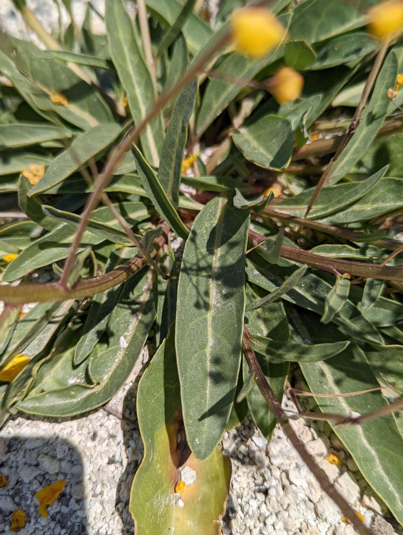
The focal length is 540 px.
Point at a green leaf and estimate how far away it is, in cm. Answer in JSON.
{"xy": [210, 321], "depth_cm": 17.7}
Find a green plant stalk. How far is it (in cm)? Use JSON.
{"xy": [128, 143], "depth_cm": 10.4}
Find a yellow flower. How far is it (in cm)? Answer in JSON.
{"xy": [256, 31], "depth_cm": 9.4}
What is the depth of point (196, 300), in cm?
17.9
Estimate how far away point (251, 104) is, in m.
0.24
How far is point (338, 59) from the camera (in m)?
0.21
